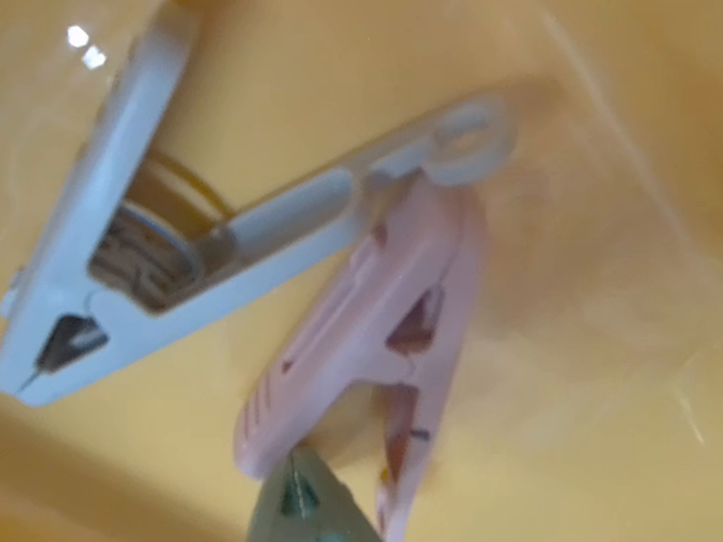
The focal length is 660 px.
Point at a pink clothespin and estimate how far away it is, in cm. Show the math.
Location: (384, 328)
Opposite edges: (301, 324), (452, 375)
Span in the image = sqrt((452 - 301)^2 + (375 - 324)^2) = 159 px
Physical span ≈ 2.6 cm
Distance from the camera = focal length * physical span / span in the image = 660 * 2.6 / 159 = 10.8 cm
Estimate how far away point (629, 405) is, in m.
0.132
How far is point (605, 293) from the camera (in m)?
0.114
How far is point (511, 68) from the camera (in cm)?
8.8
